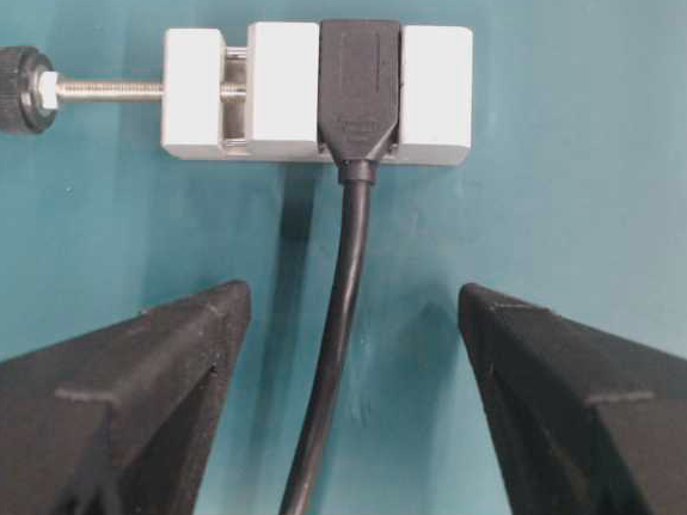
| depth at the spot at pixel (179, 59) | 15.1 cm |
| the spot at pixel (179, 59) to the spot at pixel (360, 348) dist | 7.1 cm |
| depth reading for the spot at pixel (360, 348) | 16.5 cm |
| the spot at pixel (310, 182) depth estimate | 16.8 cm |
| the spot at pixel (319, 93) distance to camera | 14.8 cm |
